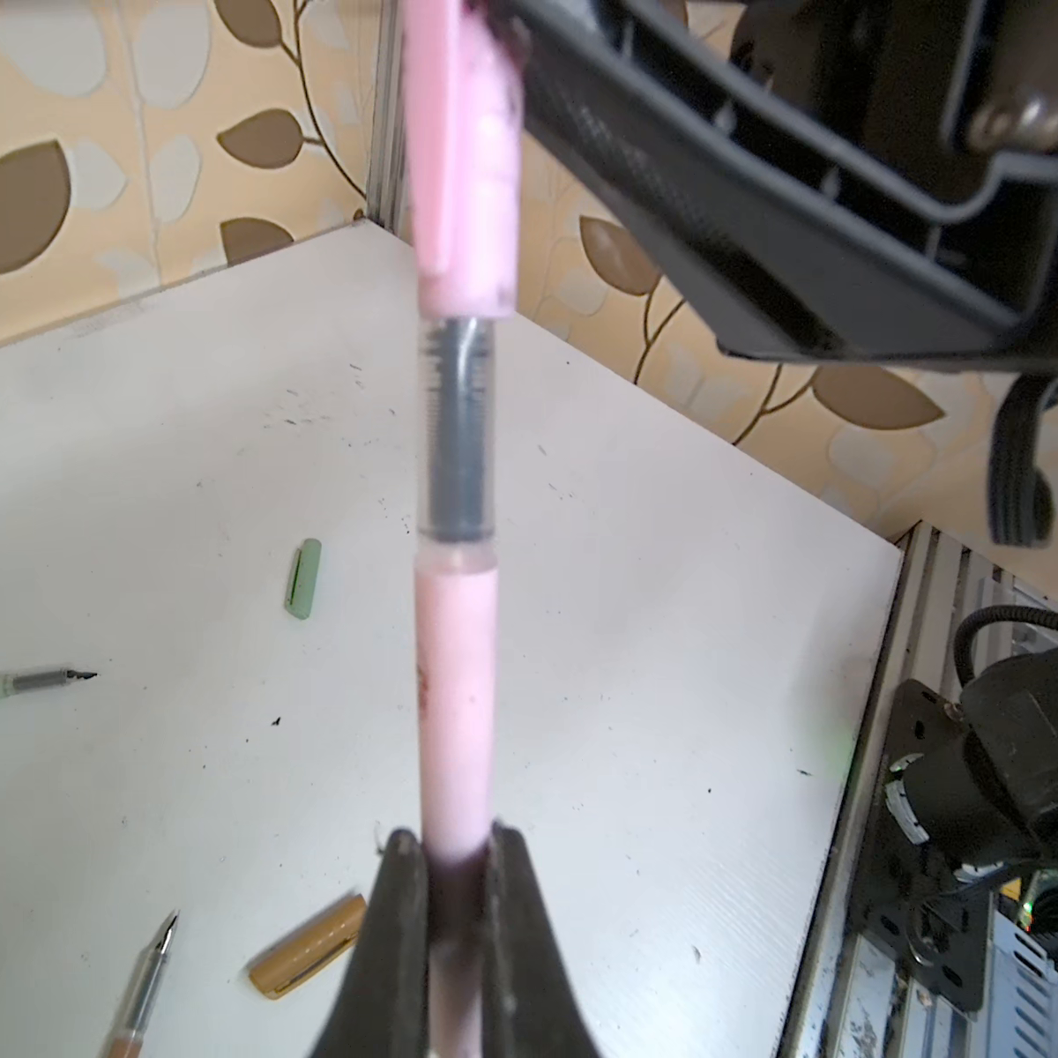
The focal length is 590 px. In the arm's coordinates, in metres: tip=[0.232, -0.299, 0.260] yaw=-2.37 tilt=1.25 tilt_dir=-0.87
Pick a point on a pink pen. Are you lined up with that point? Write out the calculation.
Pink pen: at (460, 71)
Where the gripper would land if it went straight down: (457, 860)
Offset right in the picture ~ -0.018 m
Offset up in the picture ~ 0.048 m
Picture right, in the arm's axes = (cos(yaw), sin(yaw)) = (cos(-2.37), sin(-2.37)) = (-0.717, -0.697)
Picture up, in the arm's axes = (-sin(yaw), cos(yaw)) = (0.697, -0.717)
Move = offset right * picture right + offset up * picture up = -0.018 * (-0.717, -0.697) + 0.048 * (0.697, -0.717) = (0.046, -0.022) m
Target = tip + move = (0.232, -0.299) + (0.046, -0.022) = (0.278, -0.321) m
Distance to move = sqrt(0.046**2 + (-0.022)**2) = 0.051 m
Lined up (within 0.02 m)? 0.051 >= 0.02, so no
